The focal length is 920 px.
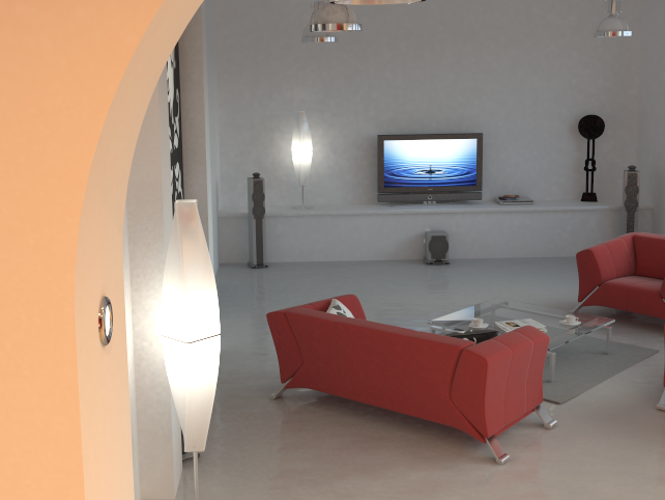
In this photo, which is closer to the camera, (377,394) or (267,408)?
(377,394)

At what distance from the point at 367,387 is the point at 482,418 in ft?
2.87

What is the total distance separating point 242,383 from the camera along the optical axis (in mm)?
7292

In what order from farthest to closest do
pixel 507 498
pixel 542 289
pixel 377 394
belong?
pixel 542 289
pixel 377 394
pixel 507 498

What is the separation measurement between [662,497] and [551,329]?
2.41 meters

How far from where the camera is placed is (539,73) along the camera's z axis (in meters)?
12.0

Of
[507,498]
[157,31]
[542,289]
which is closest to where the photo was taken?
[157,31]

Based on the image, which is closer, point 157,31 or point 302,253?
point 157,31

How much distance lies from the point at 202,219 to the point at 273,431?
88.6 inches

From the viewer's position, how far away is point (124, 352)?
2.15 m

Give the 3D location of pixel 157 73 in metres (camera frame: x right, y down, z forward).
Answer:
(-0.38, -0.39, 1.99)

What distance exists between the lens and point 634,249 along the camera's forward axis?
936 centimetres

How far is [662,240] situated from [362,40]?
4.69 metres

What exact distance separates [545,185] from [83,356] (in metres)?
11.2

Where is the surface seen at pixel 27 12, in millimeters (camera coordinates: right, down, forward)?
(-523, -406, 1537)

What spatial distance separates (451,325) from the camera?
7826 mm

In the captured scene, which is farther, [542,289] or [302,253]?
[302,253]

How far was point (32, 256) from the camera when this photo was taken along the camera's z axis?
1619mm

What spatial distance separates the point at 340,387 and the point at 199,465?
120 centimetres

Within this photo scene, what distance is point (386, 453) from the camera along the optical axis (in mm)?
5986

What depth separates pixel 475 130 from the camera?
12.2 meters

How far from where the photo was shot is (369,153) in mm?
12134

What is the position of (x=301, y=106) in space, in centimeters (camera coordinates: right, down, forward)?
(-40, -188, 1197)
